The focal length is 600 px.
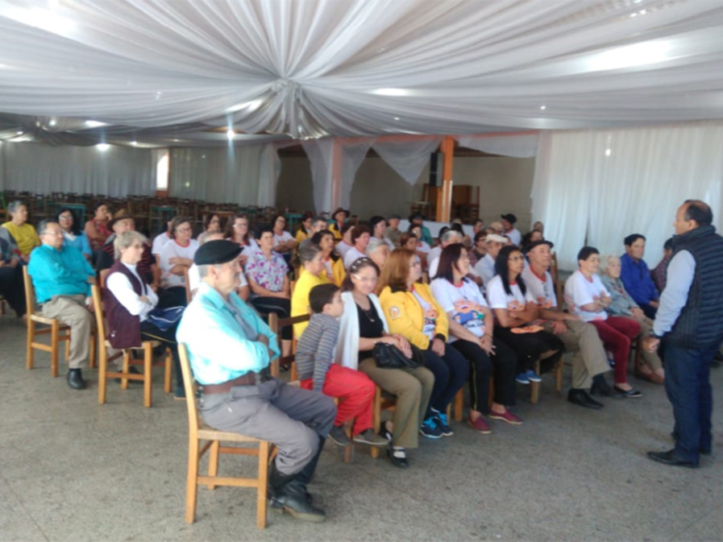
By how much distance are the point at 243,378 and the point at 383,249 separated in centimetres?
197

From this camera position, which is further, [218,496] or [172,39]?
[172,39]

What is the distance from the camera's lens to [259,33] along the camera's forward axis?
3.88 meters

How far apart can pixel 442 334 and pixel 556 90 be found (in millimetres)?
2669

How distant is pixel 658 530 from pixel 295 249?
4.80 meters

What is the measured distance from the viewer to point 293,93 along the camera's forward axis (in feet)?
18.1

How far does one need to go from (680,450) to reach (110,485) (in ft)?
9.40

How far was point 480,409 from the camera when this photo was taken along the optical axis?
3.62m

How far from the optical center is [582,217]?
972 centimetres

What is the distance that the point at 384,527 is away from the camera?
2.48 metres

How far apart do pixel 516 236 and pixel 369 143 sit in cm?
409

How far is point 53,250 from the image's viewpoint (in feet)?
13.7

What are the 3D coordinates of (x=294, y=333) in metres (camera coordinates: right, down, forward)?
(-0.39, 0.37, 3.55)

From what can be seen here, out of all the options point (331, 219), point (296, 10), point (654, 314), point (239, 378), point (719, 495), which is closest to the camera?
point (239, 378)

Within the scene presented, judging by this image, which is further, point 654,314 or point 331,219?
point 331,219

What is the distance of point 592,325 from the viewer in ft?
13.5

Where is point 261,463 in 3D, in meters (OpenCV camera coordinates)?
(-0.40, 0.77, 2.41)

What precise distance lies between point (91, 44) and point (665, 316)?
3923 mm

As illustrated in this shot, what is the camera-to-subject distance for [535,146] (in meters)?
9.95

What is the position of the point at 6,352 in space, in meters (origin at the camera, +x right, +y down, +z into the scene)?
(-2.69, 0.62, 4.59)

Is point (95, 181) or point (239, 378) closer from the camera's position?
point (239, 378)

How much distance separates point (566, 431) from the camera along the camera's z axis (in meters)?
3.59

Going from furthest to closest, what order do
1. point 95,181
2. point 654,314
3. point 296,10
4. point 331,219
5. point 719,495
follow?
point 95,181 > point 331,219 > point 654,314 > point 296,10 > point 719,495
